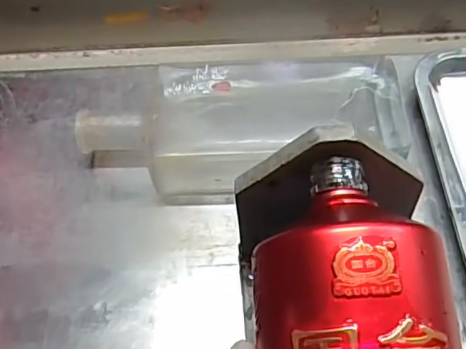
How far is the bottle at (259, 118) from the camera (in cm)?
38.0
